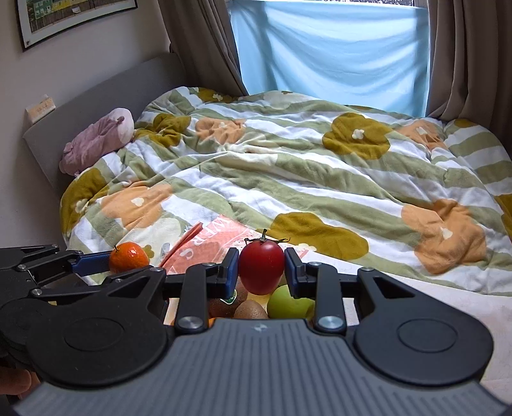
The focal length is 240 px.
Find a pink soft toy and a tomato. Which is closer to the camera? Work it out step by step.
Pink soft toy: pixel (105, 136), depth ≈ 84.2 cm
Tomato: pixel (262, 259), depth ≈ 12.8 cm
Compare the depths: 12.8 < 84.2
Closer: tomato
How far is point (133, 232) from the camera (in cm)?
66.2
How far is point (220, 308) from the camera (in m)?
0.24
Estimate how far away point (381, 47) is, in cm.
96.3
